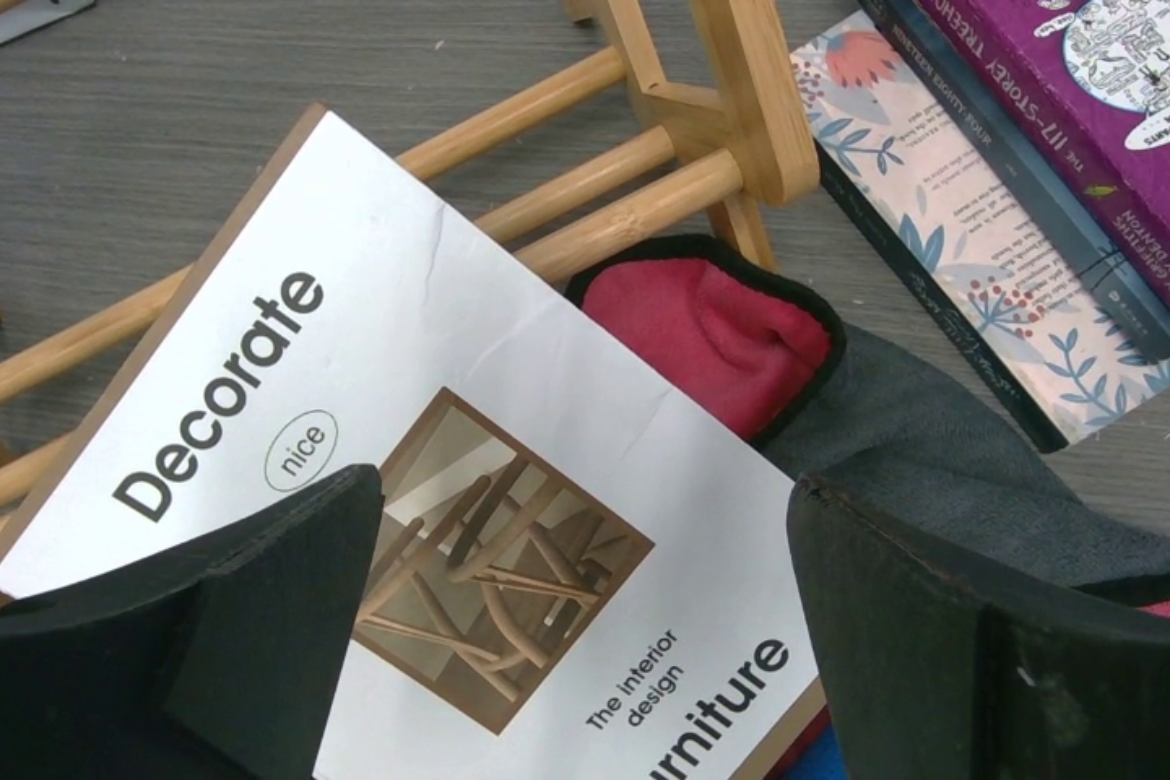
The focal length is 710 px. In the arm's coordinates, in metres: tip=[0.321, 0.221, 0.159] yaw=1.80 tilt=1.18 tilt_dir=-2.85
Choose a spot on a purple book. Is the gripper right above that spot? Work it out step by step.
Purple book: pixel (1139, 85)
Going straight down, the gripper lands at: (610, 516)
Gap right in the picture ≈ 0.180 m
Gap up in the picture ≈ 0.143 m
Picture right, in the arm's axes = (cos(yaw), sin(yaw)) = (cos(1.80), sin(1.80)) = (-0.227, 0.974)
Picture up, in the arm's axes = (-sin(yaw), cos(yaw)) = (-0.974, -0.227)
Move = gap right · picture right + gap up · picture up = 0.180 · (-0.227, 0.974) + 0.143 · (-0.974, -0.227) = (-0.180, 0.143) m
New position = tip + move = (0.321, 0.221) + (-0.180, 0.143) = (0.141, 0.364) m
Distance to move = √((-0.180)² + 0.143²) = 0.230 m
Lined up (within 0.02 m)? 0.230 ≥ 0.02, so no
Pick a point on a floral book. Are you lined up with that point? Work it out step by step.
Floral book: pixel (909, 179)
Going straight down, the gripper lands at: (610, 516)
Gap right in the picture ≈ 0.116 m
Gap up in the picture ≈ 0.141 m
Picture right, in the arm's axes = (cos(yaw), sin(yaw)) = (cos(1.80), sin(1.80)) = (-0.227, 0.974)
Picture up, in the arm's axes = (-sin(yaw), cos(yaw)) = (-0.974, -0.227)
Move = gap right · picture right + gap up · picture up = 0.116 · (-0.227, 0.974) + 0.141 · (-0.974, -0.227) = (-0.164, 0.081) m
New position = tip + move = (0.321, 0.221) + (-0.164, 0.081) = (0.157, 0.302) m
Distance to move = √((-0.164)² + 0.081²) = 0.183 m
Lined up (within 0.02 m)? 0.183 ≥ 0.02, so no
